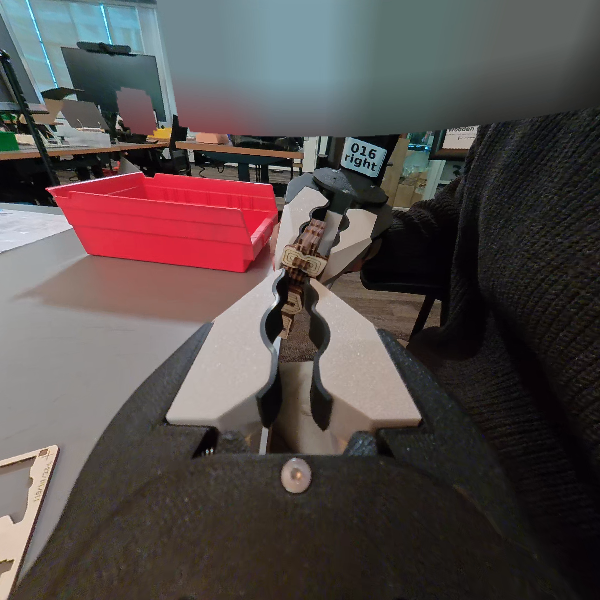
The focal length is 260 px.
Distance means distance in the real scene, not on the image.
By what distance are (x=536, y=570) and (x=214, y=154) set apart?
187.5 centimetres

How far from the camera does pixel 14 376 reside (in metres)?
0.223

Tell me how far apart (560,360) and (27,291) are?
522 mm

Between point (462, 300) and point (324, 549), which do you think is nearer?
point (324, 549)

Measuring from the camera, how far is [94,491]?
0.051 meters

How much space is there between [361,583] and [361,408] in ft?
0.107

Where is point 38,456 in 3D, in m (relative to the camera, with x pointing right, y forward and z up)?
(-0.172, 0.169, -0.103)

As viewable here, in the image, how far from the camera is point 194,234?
0.376 meters

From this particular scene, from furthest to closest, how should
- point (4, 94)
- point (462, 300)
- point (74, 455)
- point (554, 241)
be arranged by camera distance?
point (4, 94) > point (462, 300) > point (74, 455) > point (554, 241)

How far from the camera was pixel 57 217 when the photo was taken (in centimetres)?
56.7

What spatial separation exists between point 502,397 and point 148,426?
232 millimetres

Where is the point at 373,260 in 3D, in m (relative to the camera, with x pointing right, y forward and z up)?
(0.107, 0.373, 0.058)

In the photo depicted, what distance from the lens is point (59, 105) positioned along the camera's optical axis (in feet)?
7.062

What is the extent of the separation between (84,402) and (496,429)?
0.313m

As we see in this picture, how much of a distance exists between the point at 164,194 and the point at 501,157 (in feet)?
1.883

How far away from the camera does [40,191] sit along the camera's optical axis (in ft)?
6.751

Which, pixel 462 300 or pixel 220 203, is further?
pixel 220 203

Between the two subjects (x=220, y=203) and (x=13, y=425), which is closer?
(x=13, y=425)

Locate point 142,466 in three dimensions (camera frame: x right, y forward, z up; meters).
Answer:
(-0.034, 0.055, -0.036)

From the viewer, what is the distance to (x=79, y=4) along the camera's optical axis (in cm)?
477.9

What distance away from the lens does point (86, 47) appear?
14.633 ft

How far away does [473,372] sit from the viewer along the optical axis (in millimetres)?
227

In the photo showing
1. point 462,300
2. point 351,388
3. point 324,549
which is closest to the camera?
point 324,549
